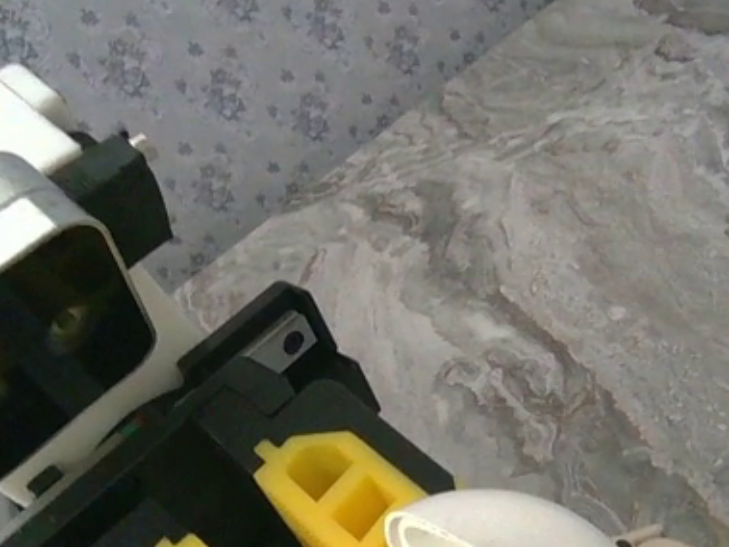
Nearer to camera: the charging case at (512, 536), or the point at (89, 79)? the charging case at (512, 536)
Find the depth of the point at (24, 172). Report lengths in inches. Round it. around 5 inches
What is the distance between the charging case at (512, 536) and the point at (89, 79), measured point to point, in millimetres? around 628 millimetres
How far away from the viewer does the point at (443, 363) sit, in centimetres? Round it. around 46 centimetres
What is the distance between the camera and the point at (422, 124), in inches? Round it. around 27 inches
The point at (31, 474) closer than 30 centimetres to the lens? yes
